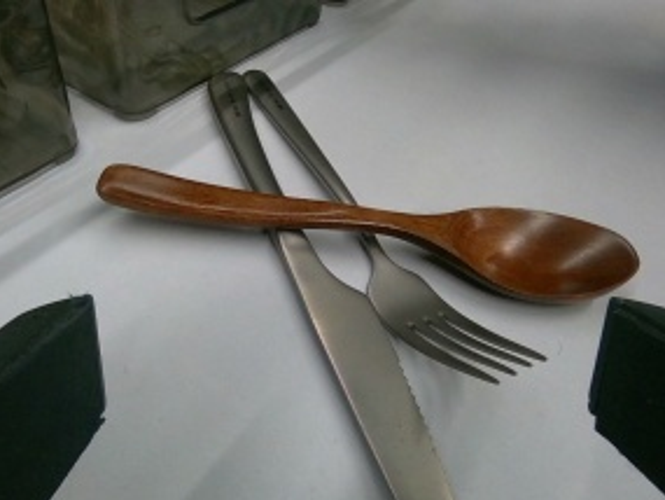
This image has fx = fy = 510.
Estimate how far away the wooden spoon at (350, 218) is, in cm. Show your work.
Real size: about 18.0 cm
Endpoints: (106, 170), (632, 275)
Size in pixels = sqrt((632 - 106)^2 + (275 - 170)^2) = 536 px
Depth = focal length * real size / size in pixels = 510 * 18.0 / 536 = 17.1 cm
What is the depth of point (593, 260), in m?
0.171
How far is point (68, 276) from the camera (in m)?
0.164
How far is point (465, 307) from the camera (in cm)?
17.1
